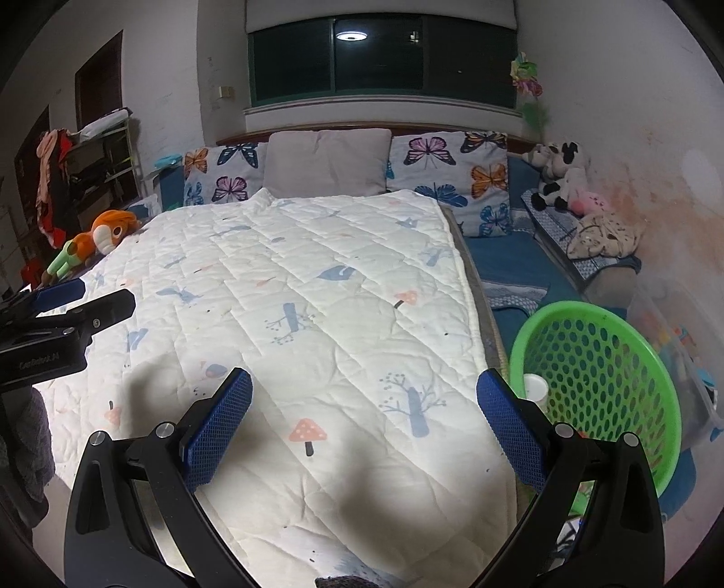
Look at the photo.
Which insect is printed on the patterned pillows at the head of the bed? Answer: Butterfly
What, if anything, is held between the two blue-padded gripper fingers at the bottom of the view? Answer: The gripper isn't holding anything.
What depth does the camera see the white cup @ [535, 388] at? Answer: 0.275 m
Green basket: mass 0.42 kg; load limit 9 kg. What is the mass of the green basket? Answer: 0.42 kg
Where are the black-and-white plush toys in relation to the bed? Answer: To the right of it
